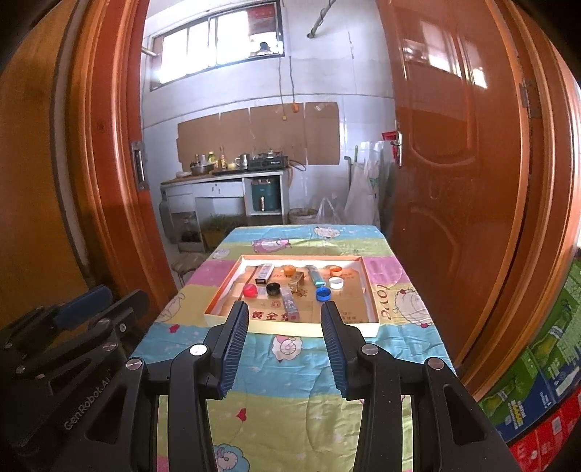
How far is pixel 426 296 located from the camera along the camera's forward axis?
78.2cm

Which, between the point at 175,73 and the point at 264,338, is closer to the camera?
the point at 264,338

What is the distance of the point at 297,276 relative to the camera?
48.1cm

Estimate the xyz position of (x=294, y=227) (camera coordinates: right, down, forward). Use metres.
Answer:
(0.028, -0.075, 0.803)

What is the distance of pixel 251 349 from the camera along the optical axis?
0.331 m

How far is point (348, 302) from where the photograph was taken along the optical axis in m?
0.413

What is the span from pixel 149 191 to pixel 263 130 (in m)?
1.979

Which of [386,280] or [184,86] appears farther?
[184,86]

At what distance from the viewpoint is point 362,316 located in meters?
0.376

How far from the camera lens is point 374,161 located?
1424 mm

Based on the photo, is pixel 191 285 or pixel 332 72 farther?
pixel 332 72

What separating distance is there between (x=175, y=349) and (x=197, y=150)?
240.3cm

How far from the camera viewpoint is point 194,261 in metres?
1.433

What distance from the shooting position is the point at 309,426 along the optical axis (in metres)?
0.208

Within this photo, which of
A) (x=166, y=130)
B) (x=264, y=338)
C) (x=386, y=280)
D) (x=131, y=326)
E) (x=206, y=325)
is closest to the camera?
(x=131, y=326)

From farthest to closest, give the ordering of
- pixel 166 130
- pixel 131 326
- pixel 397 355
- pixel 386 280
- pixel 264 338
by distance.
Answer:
pixel 166 130 → pixel 386 280 → pixel 264 338 → pixel 397 355 → pixel 131 326

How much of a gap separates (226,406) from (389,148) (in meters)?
2.342

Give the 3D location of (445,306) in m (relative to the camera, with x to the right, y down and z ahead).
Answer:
(0.561, 0.206, 0.627)

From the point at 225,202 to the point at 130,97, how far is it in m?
1.994

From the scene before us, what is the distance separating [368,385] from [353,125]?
2.333 metres

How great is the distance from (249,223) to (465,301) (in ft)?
5.807

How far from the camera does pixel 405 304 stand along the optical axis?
0.392 meters

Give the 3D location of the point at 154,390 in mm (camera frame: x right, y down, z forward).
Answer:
(-50, 54, 62)
